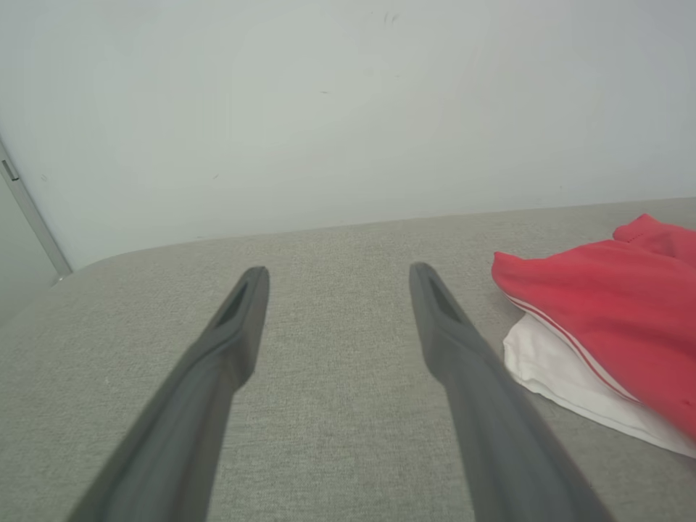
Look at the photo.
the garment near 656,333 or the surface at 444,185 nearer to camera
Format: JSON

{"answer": "garment near 656,333"}

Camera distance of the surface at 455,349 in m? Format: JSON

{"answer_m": 0.075}

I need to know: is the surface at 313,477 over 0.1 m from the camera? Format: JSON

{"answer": true}

